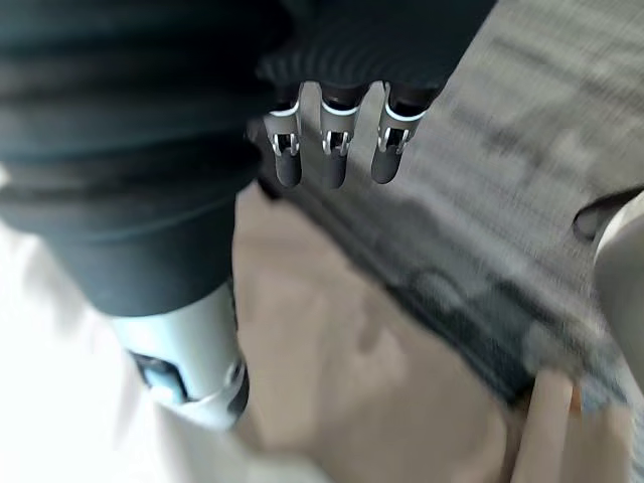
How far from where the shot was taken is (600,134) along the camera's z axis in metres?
0.49

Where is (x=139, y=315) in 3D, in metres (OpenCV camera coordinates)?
(-0.037, 0.013, 0.065)

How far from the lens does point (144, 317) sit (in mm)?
65

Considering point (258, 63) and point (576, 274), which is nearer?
point (258, 63)

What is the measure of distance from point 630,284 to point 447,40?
235 mm

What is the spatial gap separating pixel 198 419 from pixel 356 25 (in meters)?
0.10

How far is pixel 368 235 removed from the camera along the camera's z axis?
0.70 meters

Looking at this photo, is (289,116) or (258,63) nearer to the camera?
(258,63)

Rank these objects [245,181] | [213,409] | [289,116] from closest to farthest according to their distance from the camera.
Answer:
[245,181], [213,409], [289,116]

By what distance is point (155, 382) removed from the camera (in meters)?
0.07

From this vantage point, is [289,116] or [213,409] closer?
[213,409]

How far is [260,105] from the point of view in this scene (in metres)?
0.06

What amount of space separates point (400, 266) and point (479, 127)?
308mm

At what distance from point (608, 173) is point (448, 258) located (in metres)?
0.28

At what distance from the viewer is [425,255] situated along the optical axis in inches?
24.88

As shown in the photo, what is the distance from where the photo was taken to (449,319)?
59.4 cm

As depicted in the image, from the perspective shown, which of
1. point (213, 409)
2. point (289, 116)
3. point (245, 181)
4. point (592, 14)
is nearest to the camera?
point (245, 181)

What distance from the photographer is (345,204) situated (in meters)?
0.74

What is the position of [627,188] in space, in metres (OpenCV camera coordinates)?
(0.496, -0.102, 0.472)

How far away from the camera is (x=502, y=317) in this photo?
561mm

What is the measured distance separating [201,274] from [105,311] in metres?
0.02

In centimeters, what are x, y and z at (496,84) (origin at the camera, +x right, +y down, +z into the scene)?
(34.8, -32.3, 57.7)
